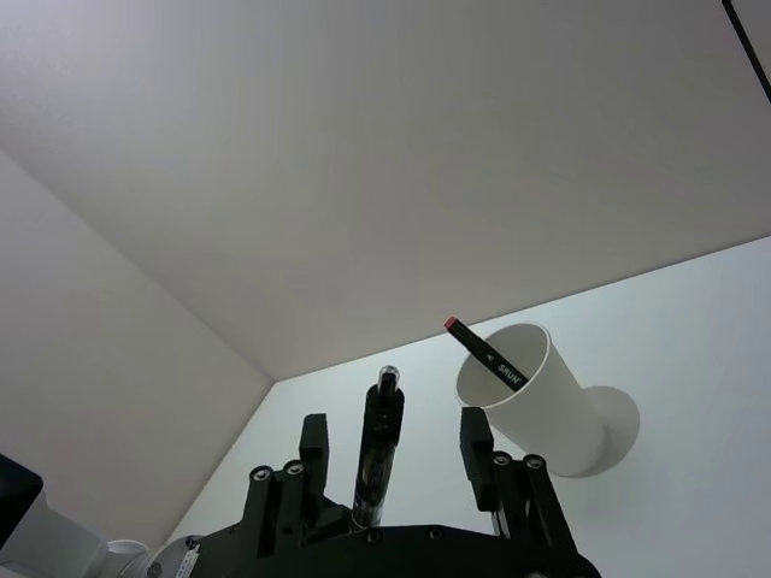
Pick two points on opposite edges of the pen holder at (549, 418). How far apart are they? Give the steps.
Actual span ~ 7.1 cm
Opposite edges: (509, 438), (566, 366)
Span in the image = sqrt((566 - 509)**2 + (438 - 366)**2) = 92 px
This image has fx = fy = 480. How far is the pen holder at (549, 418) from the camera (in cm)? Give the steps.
Distance from the camera = focal length * actual span / span in the image = 480 * 7.1 / 92 = 37.0 cm
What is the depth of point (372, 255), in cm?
65.8
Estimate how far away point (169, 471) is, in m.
0.875
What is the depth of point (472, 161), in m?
0.502
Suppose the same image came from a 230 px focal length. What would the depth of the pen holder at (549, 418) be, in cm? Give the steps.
Distance from the camera = focal length * actual span / span in the image = 230 * 7.1 / 92 = 17.8 cm
